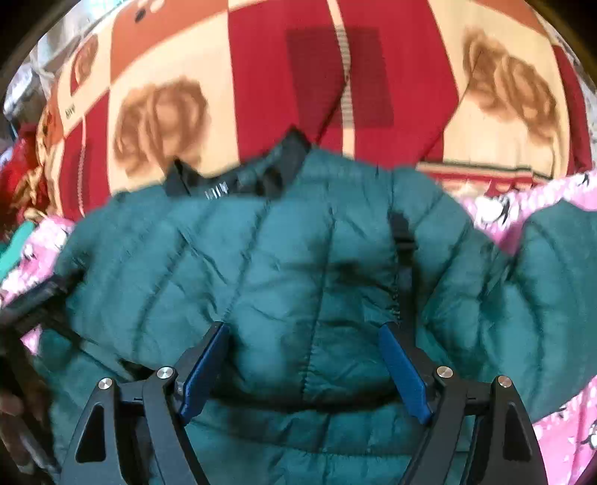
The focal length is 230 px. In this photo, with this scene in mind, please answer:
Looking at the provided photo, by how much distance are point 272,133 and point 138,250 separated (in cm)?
17.8

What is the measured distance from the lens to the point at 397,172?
0.185 meters

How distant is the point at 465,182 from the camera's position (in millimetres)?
200

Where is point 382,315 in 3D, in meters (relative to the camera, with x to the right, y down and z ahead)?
(0.045, 0.029, 0.121)

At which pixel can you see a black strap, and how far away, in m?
[405, 242], 0.139 m

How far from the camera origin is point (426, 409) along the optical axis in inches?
2.23

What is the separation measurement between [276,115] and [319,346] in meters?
0.227

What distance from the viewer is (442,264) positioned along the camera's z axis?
140 millimetres

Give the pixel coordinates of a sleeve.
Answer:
[552, 279]

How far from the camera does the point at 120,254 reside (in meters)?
0.145

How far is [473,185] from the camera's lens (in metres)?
0.197

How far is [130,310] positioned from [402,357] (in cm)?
15.3

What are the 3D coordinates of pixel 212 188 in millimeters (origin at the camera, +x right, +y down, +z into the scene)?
(-92, -79, 220)

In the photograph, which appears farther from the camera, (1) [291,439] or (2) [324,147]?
(2) [324,147]

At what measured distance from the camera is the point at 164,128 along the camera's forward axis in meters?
0.229

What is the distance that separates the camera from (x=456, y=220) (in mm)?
156

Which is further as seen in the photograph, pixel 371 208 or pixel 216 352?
pixel 371 208

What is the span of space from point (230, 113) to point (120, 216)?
0.551ft

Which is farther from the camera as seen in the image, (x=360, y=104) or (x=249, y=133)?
(x=249, y=133)
